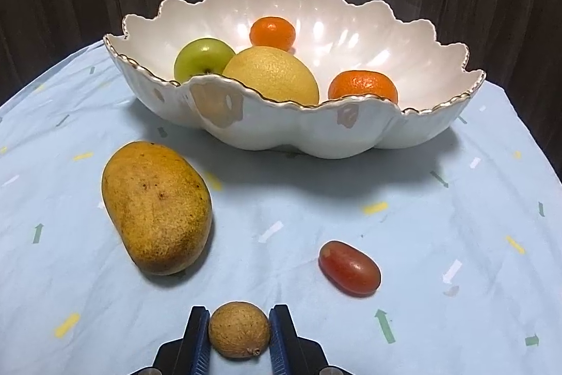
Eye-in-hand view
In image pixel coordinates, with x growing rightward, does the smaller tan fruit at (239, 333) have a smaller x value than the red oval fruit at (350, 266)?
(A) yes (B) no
A
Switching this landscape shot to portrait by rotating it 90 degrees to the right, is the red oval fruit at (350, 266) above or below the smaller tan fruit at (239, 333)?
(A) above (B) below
B
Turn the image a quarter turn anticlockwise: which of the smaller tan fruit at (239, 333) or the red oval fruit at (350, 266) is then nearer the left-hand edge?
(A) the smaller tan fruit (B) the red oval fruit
B
